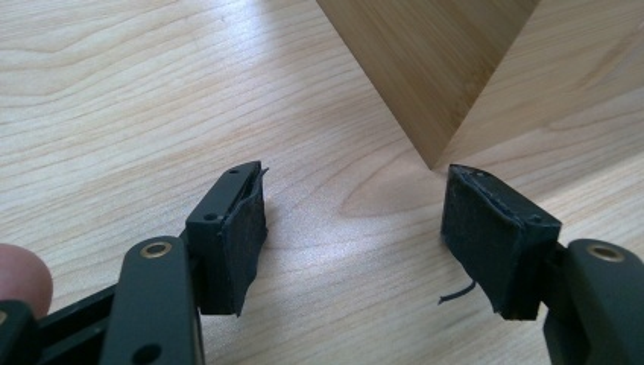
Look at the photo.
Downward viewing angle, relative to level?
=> 64°.
